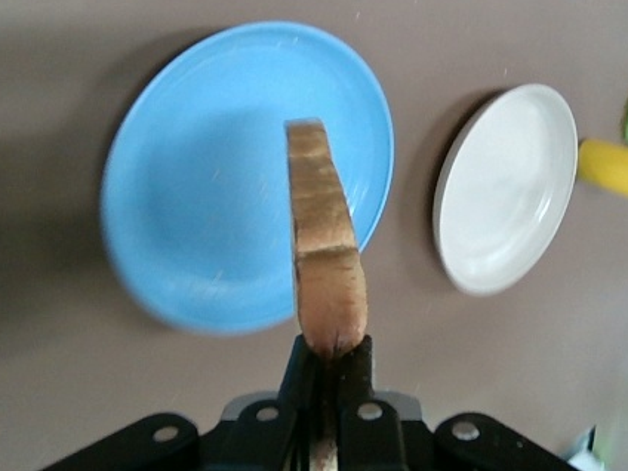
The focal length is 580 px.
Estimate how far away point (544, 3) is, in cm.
53.7
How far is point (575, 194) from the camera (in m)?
0.671
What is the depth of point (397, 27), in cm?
42.9
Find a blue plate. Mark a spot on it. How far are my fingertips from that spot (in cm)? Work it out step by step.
Where the fingertips would meet: pixel (331, 368), depth ≈ 16.4 cm
Blue plate: pixel (193, 197), depth ≈ 34.7 cm
Ahead = object depth - fingertip depth = 34.7 - 16.4 = 18.3 cm
Right of the fingertips ≈ -9.5 cm
Down from the fingertips ≈ -3.4 cm
Straight-line distance = √(ahead² + right² + down²) = √(18.3² + (-9.5)² + (-3.4)²) = 20.9 cm
